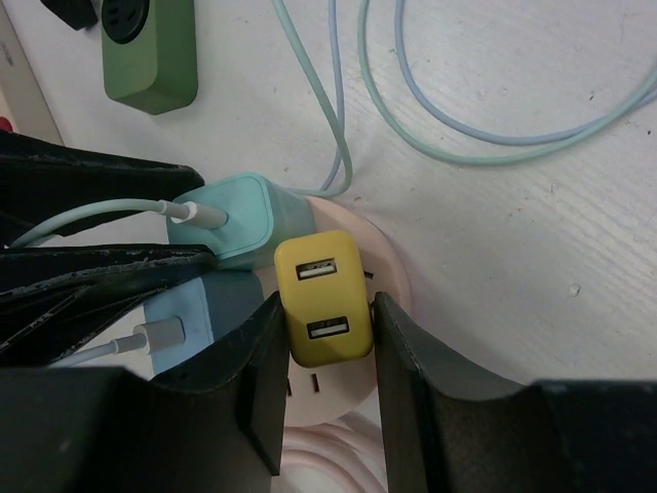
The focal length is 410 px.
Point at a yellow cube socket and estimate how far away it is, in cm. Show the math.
Position in the image: (320, 276)
Edges: (312, 235), (337, 361)
Apparent size = √((337 − 312)² + (361 − 235)²) = 128 px
Physical size ≈ 3.9 cm
Distance = focal length × physical size / apparent size = 410 × 3.9 / 128 = 12.5 cm
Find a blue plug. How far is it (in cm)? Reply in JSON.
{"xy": [213, 303], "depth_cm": 14.4}
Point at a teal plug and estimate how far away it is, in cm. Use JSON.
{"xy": [268, 215], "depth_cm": 13.2}
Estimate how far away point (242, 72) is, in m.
0.22
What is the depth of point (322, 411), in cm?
17.0
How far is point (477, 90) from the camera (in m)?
0.17
